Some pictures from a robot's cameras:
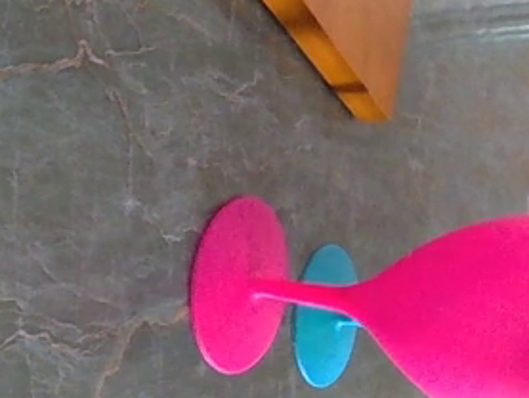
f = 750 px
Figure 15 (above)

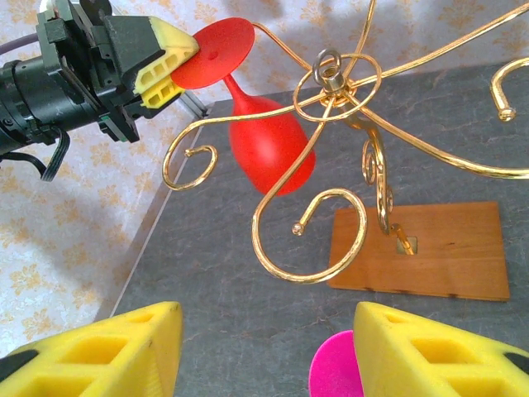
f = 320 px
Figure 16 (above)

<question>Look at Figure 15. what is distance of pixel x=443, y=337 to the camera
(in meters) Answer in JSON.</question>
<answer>{"answer_m": 0.240}</answer>
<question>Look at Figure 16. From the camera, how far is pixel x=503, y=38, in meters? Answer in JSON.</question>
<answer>{"answer_m": 0.490}</answer>
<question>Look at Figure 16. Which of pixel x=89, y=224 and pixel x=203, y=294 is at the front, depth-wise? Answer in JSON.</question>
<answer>{"answer": "pixel x=203, y=294"}</answer>
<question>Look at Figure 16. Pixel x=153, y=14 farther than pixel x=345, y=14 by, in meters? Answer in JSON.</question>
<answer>{"answer_m": 0.135}</answer>
